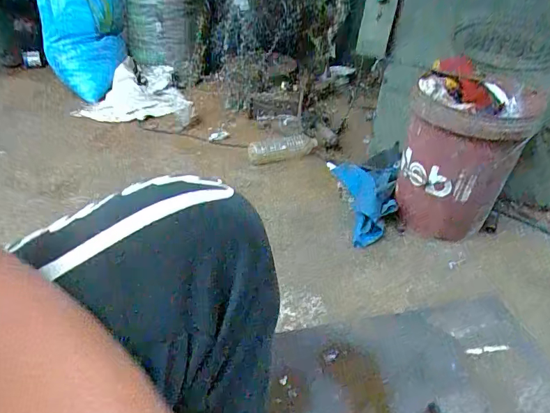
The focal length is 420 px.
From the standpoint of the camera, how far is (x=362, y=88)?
1670 mm

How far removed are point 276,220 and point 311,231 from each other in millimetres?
113

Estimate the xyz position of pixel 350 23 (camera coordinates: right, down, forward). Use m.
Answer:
(0.356, -0.867, 2.005)

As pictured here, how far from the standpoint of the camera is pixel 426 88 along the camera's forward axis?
1016 millimetres

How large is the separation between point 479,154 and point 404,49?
375 mm

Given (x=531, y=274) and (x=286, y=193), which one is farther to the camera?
(x=286, y=193)

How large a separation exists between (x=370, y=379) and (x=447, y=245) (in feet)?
2.55

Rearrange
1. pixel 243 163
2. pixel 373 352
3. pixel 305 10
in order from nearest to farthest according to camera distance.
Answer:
1. pixel 373 352
2. pixel 243 163
3. pixel 305 10

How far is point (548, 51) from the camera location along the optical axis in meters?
1.04

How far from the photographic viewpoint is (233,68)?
5.477 ft

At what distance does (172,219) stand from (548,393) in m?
0.43

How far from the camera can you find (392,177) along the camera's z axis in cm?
120.5

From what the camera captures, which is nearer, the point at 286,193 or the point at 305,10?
the point at 286,193

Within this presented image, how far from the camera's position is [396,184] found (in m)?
1.18

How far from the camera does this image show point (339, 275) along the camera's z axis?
1067 millimetres

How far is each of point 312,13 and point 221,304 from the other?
1777mm

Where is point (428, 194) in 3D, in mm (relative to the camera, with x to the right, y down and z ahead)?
(396, -30, 1091)

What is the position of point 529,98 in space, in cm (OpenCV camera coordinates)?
(56.0, -23.8, 93.3)

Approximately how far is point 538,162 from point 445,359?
92.4 centimetres

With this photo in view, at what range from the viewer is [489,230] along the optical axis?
3.827ft

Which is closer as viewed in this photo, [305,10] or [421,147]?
[421,147]

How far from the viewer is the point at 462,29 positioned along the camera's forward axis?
1.05 metres

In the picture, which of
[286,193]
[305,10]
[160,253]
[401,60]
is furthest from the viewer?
[305,10]
